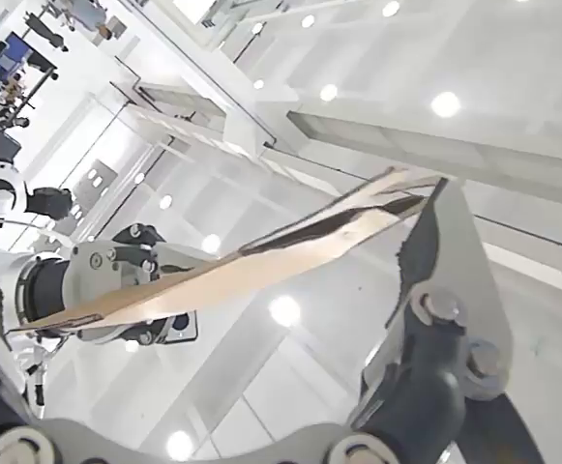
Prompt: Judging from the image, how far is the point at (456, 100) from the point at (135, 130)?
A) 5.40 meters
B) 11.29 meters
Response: A

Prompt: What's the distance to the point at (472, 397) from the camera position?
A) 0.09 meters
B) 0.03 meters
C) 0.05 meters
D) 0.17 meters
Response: A

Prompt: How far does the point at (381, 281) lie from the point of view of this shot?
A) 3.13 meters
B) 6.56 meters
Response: B

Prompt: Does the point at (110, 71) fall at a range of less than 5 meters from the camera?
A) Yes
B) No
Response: B

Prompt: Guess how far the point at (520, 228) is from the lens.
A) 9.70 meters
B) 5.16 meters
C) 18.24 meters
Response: B

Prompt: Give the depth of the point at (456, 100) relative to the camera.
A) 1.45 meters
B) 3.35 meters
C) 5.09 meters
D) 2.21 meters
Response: C

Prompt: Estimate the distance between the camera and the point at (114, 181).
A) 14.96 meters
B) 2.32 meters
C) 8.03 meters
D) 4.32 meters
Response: C

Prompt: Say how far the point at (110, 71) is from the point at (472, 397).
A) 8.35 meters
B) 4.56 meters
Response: A

